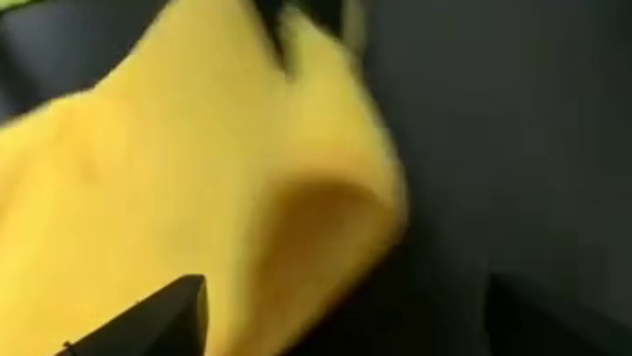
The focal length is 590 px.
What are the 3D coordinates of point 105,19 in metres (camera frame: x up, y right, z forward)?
(0.097, -0.129, 0.357)

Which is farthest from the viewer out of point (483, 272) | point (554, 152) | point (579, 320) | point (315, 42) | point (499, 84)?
point (499, 84)

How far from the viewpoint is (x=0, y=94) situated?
0.33m

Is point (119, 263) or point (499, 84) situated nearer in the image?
point (119, 263)

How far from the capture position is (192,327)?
9.2 cm

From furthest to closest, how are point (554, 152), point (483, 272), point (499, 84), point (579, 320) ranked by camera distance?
point (499, 84)
point (554, 152)
point (483, 272)
point (579, 320)

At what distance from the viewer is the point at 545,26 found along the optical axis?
0.817 ft

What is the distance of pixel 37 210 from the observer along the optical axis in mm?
207

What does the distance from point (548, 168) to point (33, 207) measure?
0.590ft

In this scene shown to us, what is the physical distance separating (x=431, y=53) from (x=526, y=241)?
0.341 feet

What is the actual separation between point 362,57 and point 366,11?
37mm

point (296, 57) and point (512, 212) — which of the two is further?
point (512, 212)

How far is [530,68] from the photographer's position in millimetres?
234

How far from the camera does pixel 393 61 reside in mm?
258

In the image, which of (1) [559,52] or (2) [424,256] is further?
(1) [559,52]

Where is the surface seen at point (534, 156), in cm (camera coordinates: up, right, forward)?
(0.7, 7.4, 20.4)

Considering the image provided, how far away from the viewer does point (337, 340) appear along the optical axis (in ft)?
0.57

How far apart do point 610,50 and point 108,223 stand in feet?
0.64

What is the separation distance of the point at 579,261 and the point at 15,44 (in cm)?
34.6

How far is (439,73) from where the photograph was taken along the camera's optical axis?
24.5 centimetres

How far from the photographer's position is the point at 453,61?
0.814ft

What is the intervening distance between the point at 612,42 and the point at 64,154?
212mm

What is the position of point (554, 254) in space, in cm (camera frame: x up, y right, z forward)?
(-2.3, 7.0, 17.7)
